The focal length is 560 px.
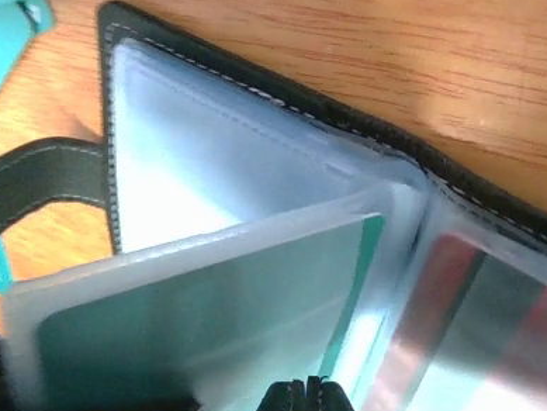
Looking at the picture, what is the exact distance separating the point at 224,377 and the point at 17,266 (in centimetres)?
16.6

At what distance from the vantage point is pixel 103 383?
7.3 centimetres

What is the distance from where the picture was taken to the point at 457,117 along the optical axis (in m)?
0.086

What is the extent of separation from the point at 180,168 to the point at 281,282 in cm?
4.6

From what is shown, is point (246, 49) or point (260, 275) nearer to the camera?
point (260, 275)

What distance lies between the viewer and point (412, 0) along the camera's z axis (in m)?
0.081

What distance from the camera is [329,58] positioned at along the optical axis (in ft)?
0.311

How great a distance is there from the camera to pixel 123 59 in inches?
4.63

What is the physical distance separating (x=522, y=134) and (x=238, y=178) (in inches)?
2.06

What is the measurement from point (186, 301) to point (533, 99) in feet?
0.185

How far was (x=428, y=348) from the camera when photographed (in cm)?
9.7

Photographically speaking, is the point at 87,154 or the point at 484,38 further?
the point at 87,154

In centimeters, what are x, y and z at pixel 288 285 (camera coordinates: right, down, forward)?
(0.2, 1.2, 8.5)

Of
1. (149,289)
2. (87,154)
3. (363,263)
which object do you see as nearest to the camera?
(149,289)

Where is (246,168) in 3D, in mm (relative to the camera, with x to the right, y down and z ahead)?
(-5, -7, 106)

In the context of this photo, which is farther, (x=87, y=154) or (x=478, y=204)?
(x=87, y=154)

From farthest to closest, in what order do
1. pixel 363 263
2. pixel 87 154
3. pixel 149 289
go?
pixel 87 154 > pixel 363 263 > pixel 149 289

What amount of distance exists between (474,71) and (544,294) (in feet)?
0.115

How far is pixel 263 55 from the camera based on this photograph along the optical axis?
10.3cm

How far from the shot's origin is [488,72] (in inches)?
3.13

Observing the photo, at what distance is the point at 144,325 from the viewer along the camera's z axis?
72 mm

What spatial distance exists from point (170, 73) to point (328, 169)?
0.130 feet

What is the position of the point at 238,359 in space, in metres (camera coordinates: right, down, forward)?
(-0.006, 0.025, 0.090)
